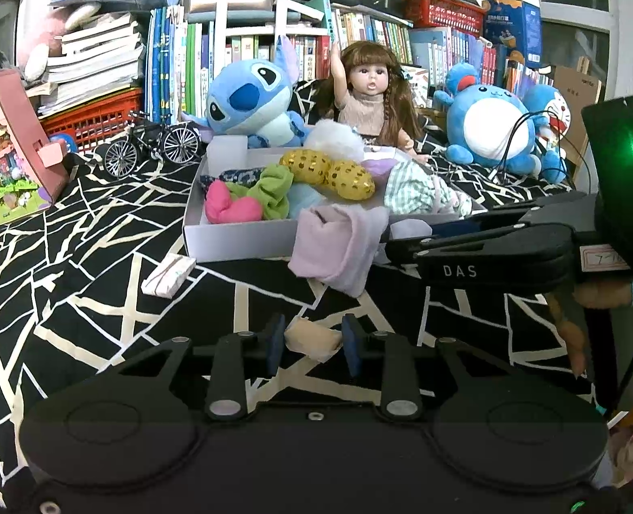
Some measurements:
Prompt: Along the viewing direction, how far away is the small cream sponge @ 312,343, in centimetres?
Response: Its depth is about 15.7 cm.

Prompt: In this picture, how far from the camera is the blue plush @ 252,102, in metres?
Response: Estimated at 0.394 m.

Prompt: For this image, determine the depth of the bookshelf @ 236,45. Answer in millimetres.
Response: The camera is 446 mm from the bookshelf @ 236,45.

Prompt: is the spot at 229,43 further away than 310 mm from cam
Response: Yes

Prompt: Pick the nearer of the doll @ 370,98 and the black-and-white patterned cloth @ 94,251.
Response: The black-and-white patterned cloth is the nearer one.

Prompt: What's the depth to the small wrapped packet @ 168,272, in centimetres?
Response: Approximately 20.8 cm.

